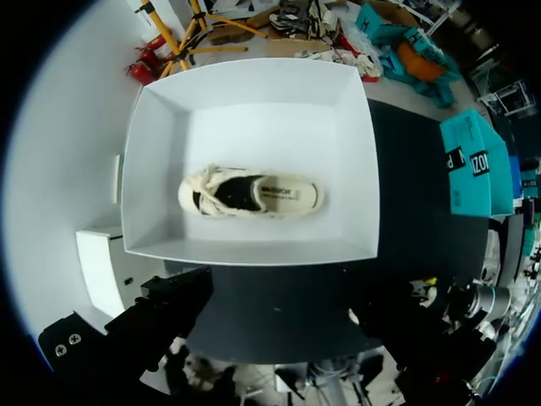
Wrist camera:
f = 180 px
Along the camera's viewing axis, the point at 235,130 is 0.342 metres out.
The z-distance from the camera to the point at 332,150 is 0.342 metres.
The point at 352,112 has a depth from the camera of 0.254 metres.
